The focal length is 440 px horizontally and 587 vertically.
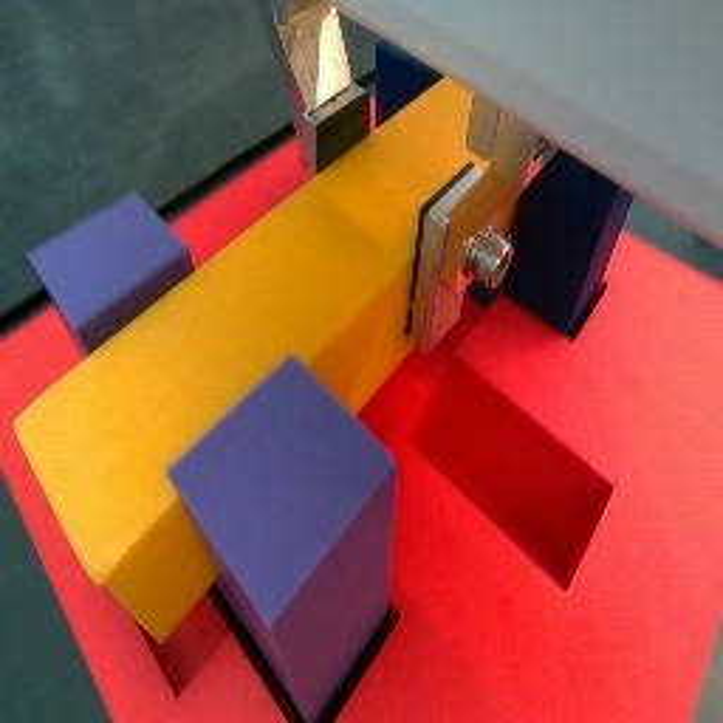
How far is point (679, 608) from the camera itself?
0.389 ft

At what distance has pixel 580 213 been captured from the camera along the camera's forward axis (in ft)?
0.47

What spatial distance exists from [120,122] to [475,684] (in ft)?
1.03

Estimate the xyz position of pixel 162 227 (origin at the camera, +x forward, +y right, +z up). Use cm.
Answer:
(11.6, -5.0, 2.7)

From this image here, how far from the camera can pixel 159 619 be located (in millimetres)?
95

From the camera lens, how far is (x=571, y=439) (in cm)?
14.6

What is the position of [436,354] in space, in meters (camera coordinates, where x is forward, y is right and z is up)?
(0.180, 0.034, 0.003)

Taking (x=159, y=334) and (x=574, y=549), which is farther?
(x=574, y=549)

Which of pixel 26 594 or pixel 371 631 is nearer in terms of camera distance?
pixel 371 631

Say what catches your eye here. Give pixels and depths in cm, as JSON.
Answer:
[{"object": "board", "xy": [538, 636], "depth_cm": 11.6}, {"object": "square posts", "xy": [283, 509], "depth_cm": 7.4}]

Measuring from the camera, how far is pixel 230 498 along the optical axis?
0.07 meters

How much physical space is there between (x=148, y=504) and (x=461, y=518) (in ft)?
0.29

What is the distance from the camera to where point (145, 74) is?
29.7 cm

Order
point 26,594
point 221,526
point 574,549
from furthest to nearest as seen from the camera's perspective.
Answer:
point 26,594, point 574,549, point 221,526

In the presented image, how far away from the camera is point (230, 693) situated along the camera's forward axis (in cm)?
10.9

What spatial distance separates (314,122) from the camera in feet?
0.41

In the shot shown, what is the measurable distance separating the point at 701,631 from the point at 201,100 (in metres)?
0.34

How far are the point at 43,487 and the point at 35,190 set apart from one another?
243mm
